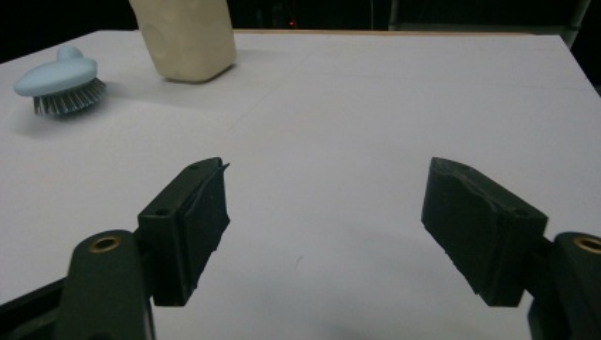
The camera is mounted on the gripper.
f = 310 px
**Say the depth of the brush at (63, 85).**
28.1 cm

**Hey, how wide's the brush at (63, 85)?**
5.2 cm

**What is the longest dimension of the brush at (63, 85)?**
7.8 cm

